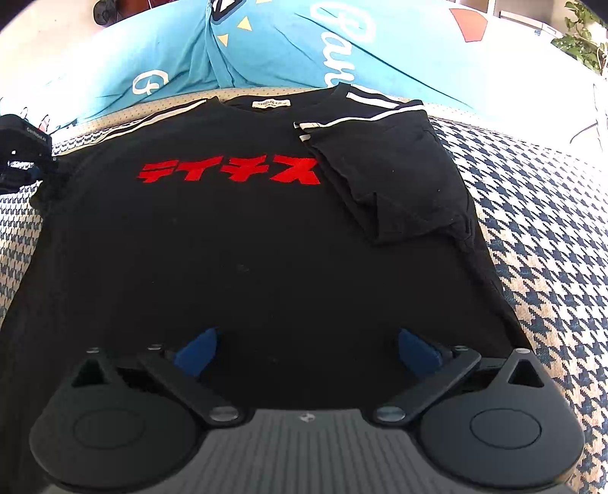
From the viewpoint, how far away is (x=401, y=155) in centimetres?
21.7

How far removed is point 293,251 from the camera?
17.7 centimetres

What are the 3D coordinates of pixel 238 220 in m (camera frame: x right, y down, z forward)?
(-0.047, -0.031, 0.193)

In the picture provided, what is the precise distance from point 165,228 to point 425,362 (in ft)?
0.617

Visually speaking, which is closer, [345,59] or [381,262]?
[381,262]

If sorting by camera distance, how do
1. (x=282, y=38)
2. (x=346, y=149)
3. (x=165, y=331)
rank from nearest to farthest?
(x=165, y=331) < (x=346, y=149) < (x=282, y=38)

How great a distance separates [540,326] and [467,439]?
163 mm

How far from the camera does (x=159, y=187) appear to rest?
0.217 m

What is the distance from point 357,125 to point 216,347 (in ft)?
0.732

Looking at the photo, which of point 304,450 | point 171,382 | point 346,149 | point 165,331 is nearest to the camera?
point 304,450

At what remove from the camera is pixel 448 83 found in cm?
28.3

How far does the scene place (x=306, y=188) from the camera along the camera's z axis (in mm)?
207

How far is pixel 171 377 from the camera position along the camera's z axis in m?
0.069

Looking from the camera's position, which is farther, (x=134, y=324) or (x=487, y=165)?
(x=487, y=165)

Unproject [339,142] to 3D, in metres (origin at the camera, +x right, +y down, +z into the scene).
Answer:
(0.028, -0.104, 0.225)

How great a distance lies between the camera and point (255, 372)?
0.136m

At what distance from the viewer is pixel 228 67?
30.2 cm

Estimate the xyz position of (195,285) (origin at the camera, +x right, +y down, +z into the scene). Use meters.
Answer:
(-0.068, 0.013, 0.165)

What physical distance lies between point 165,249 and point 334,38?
319 millimetres

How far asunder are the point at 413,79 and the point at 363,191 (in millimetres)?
235

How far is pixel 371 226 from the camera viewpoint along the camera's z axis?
18.3 centimetres

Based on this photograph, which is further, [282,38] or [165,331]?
[282,38]

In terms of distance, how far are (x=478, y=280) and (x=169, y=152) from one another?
0.947 ft
